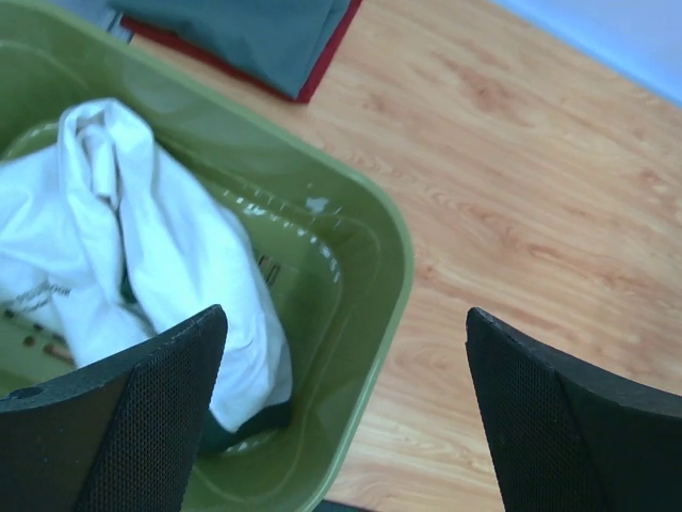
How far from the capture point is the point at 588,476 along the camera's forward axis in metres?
0.072

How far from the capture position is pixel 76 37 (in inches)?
11.50

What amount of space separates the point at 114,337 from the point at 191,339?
306 mm

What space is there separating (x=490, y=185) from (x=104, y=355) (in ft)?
1.603

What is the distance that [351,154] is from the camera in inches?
20.11

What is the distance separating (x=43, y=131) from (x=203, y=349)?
40.0 cm

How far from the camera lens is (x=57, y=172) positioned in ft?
1.155

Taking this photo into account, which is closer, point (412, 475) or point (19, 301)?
point (19, 301)

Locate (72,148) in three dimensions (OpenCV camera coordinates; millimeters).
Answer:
(-224, -90, 335)

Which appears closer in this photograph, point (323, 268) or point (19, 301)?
point (19, 301)

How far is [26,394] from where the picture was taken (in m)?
0.073

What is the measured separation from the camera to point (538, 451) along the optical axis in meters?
0.092

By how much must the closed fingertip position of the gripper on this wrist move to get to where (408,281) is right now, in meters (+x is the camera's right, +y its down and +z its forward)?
(0.048, -0.003, 0.172)

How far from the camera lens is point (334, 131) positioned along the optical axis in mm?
509

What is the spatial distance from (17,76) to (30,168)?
7.2 cm

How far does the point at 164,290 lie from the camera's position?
34.2cm

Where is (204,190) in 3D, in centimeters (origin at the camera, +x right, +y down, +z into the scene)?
(-13.6, -6.5, 39.2)

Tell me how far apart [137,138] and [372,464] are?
40.5cm

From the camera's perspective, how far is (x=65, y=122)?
0.339 meters

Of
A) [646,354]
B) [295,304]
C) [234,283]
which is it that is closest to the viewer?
[234,283]

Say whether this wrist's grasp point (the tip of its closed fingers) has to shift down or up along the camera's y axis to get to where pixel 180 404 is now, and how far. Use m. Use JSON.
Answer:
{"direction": "down", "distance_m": 0.017}

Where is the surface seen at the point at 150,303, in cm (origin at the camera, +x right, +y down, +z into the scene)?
(-16.2, 3.6, 33.9)

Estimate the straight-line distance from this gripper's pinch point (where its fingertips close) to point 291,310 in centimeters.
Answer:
30.1

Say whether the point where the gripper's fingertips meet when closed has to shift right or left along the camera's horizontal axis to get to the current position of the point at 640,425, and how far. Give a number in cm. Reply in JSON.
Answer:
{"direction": "right", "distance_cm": 4.4}

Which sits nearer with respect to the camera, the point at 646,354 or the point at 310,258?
the point at 310,258

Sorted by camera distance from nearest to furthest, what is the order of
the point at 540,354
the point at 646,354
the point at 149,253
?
the point at 540,354 → the point at 149,253 → the point at 646,354

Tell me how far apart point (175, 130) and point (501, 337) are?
0.352 m
